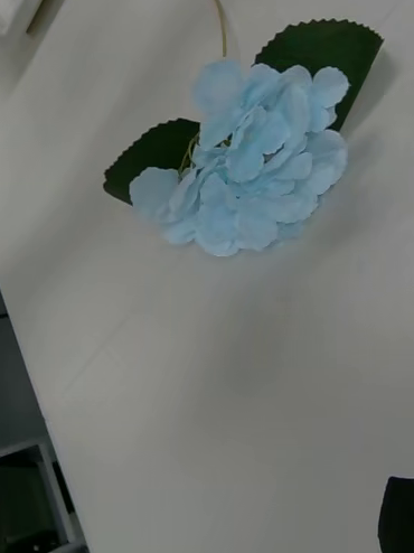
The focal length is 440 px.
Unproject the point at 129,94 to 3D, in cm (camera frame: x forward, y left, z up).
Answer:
(46.2, 8.3, 19.4)

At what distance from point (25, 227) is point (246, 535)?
0.429m

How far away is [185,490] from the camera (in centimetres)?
33.4

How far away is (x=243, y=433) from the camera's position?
1.029 feet

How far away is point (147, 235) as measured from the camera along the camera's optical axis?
1.337ft

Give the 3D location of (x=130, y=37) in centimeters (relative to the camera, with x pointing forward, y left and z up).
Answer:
(47.9, 8.5, 26.4)

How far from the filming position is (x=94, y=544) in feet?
1.250

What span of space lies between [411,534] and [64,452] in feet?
1.326

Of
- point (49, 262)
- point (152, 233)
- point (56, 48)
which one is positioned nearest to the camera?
point (152, 233)

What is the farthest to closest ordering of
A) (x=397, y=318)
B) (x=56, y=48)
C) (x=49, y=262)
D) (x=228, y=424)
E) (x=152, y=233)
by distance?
(x=56, y=48)
(x=49, y=262)
(x=152, y=233)
(x=228, y=424)
(x=397, y=318)

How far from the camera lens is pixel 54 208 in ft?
1.674

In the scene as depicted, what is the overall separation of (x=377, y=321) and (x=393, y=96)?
147 millimetres

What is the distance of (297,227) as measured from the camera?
30.2 cm

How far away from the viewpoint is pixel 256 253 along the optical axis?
33.3 cm

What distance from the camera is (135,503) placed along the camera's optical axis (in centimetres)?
36.1

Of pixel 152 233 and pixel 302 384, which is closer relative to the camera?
pixel 302 384

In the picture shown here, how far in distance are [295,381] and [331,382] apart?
0.024m

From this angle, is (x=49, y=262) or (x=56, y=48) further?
(x=56, y=48)

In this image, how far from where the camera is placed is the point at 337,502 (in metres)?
0.268

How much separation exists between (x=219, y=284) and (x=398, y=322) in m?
0.134

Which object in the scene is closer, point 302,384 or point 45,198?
point 302,384

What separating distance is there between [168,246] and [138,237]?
0.041 metres

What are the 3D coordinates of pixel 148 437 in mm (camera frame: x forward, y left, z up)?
(365, 49, -134)
